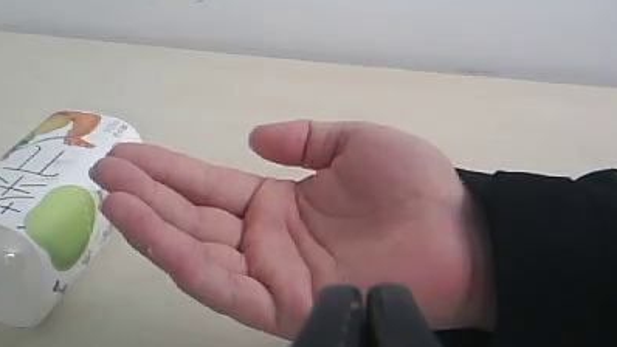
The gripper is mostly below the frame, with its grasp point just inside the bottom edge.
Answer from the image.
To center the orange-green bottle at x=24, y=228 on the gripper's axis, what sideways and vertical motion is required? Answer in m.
Left: 0.151 meters / down: 0.091 meters
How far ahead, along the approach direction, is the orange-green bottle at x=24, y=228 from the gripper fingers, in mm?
~212 millimeters
